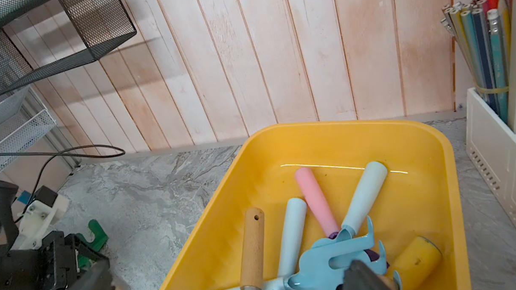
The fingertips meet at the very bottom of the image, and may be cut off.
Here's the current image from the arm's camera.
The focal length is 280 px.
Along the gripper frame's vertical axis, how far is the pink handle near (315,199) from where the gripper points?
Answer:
down 16.2cm
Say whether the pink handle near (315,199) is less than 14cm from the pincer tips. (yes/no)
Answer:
no
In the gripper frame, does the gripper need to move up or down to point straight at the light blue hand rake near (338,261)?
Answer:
down
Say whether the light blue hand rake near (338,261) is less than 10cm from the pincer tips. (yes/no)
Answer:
no
